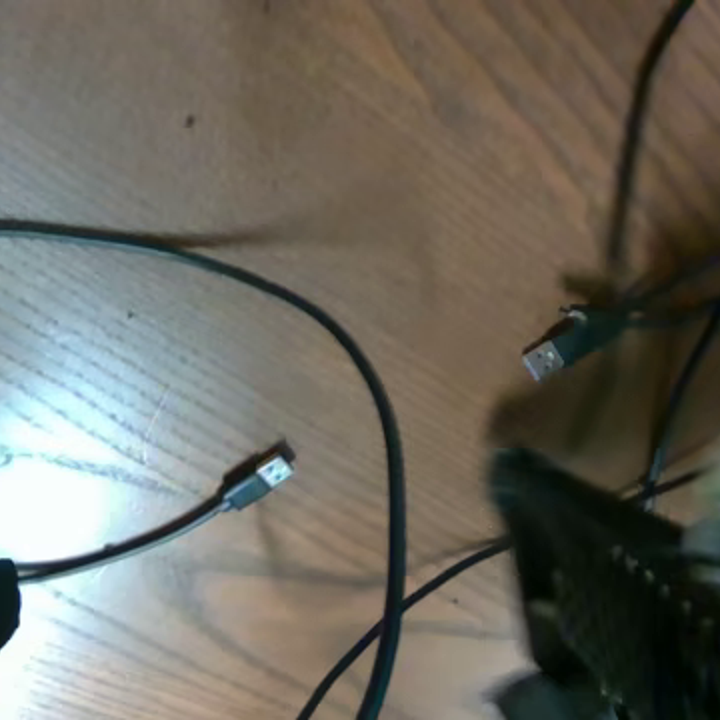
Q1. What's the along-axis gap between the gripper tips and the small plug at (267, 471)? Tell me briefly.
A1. 16 cm ahead.

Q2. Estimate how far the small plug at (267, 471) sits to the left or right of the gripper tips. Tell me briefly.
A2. 1 cm left.

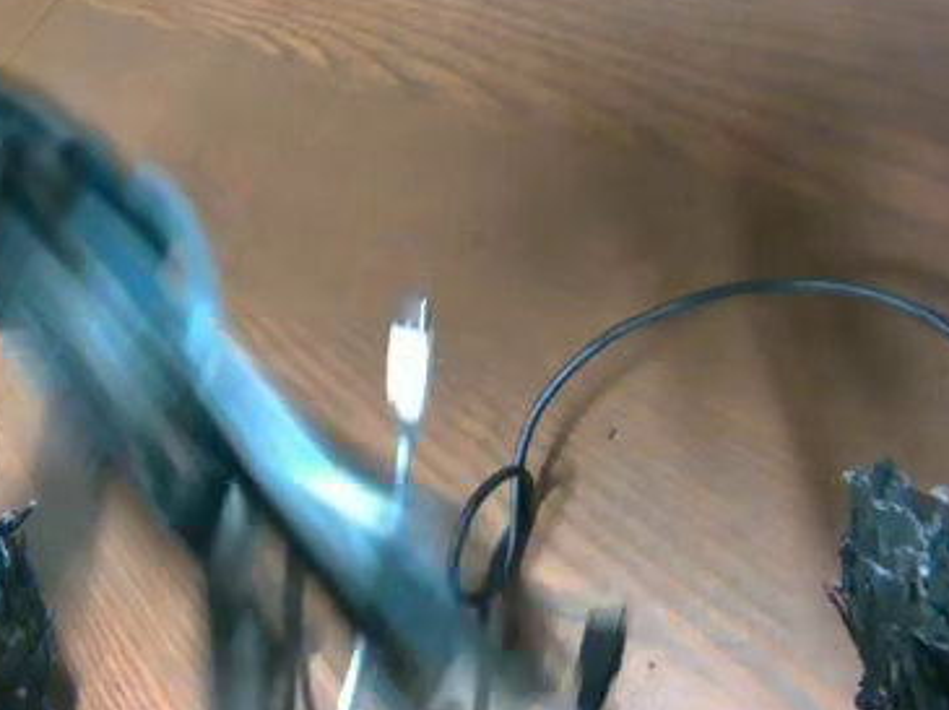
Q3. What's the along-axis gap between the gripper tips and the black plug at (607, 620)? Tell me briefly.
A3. 15 cm ahead.

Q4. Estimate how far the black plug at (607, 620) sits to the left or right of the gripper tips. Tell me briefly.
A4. 7 cm right.

